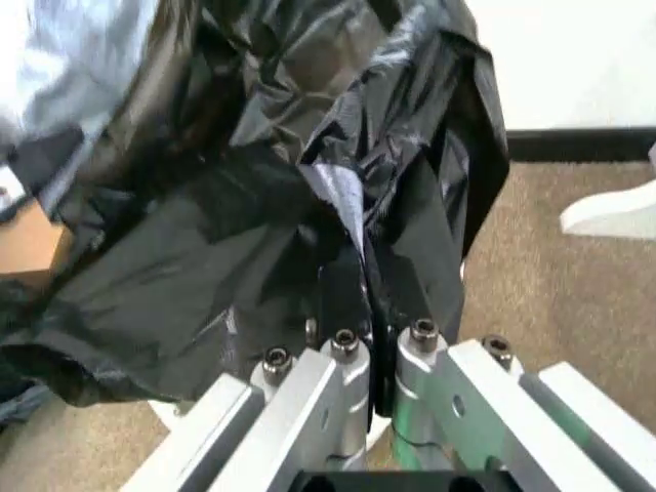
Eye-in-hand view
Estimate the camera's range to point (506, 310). 47.6 cm
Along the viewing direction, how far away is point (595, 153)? 54.4 cm
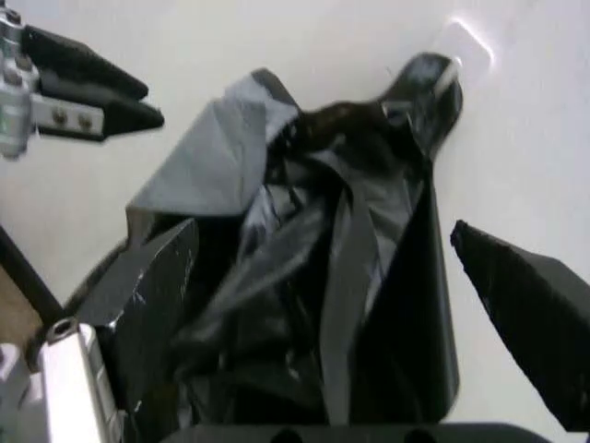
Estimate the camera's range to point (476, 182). 28.4 cm
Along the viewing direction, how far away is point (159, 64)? 38.0 cm
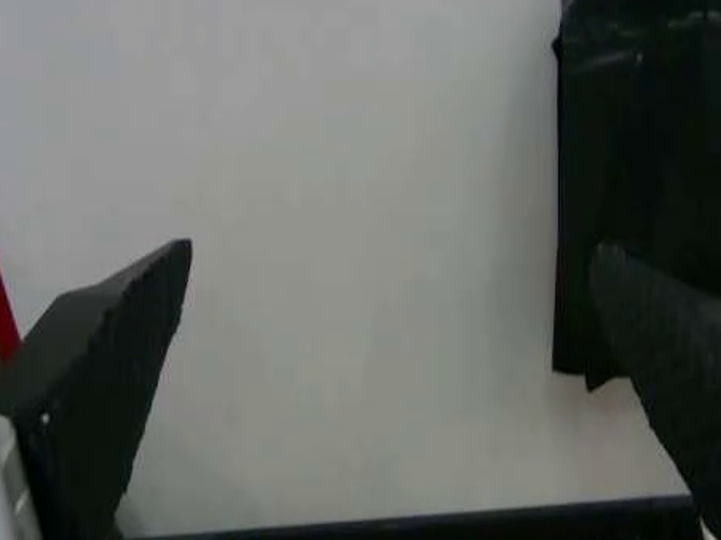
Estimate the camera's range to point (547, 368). 57.3 cm
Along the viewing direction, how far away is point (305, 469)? 62.5 cm
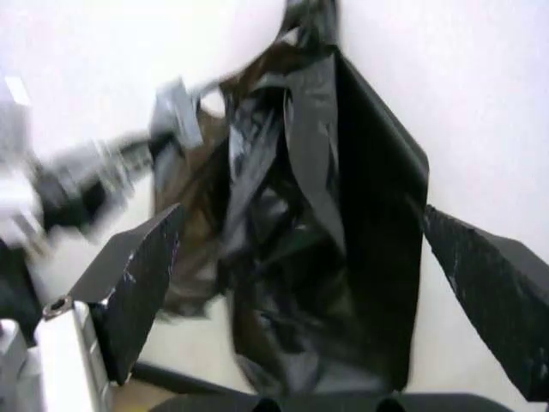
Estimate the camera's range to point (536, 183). 34.6 cm
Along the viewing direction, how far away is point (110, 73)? 48.2 cm
